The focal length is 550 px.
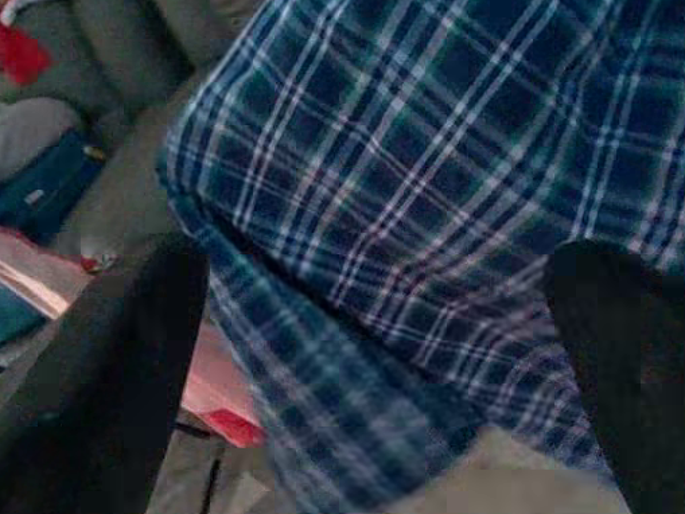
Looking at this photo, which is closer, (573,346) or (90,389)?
(90,389)

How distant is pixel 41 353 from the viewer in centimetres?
6.3

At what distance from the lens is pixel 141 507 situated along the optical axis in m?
0.071

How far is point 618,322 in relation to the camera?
0.253ft

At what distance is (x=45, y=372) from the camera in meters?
0.060

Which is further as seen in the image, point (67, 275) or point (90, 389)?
point (67, 275)

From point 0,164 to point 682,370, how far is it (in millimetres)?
1300

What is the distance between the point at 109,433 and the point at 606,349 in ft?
0.224

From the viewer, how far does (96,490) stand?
0.061 m

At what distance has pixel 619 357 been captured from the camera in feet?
0.252

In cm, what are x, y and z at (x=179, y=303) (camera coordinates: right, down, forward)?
(-2.5, 0.7, 8.3)

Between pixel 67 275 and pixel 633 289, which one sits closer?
pixel 633 289

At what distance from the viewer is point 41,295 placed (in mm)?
672

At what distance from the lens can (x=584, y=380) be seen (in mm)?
88

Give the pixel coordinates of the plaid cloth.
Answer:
(447, 167)

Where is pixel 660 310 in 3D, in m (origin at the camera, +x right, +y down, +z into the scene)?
(0.041, 0.007, 0.070)

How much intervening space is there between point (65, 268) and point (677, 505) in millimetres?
795
